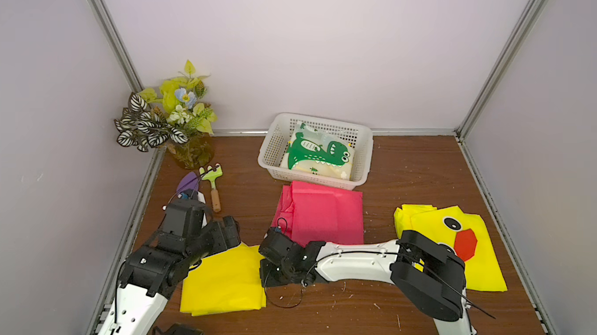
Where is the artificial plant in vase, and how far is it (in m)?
(176, 115), 0.967 m
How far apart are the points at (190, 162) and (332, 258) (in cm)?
69.6
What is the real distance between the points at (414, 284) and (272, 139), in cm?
72.8
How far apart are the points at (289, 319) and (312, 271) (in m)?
0.273
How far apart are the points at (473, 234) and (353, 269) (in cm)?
57.5
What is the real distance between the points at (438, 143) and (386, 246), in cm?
82.4
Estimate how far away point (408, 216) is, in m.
0.975
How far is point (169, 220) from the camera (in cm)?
54.4
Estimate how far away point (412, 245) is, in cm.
51.2
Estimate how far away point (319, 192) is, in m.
1.012
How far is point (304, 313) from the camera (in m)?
0.826
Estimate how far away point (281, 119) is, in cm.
115.3
